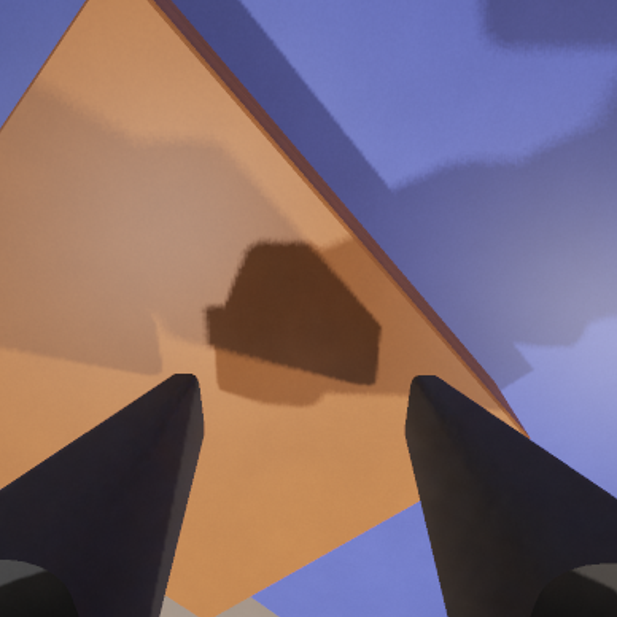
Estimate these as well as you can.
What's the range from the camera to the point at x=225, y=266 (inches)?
4 inches.
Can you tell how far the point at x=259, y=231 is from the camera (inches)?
4 inches.
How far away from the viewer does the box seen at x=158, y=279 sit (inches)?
4 inches.
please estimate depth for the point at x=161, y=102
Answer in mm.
91 millimeters.
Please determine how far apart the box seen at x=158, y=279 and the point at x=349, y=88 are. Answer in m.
0.07 meters.
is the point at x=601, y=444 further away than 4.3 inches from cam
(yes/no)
Yes.
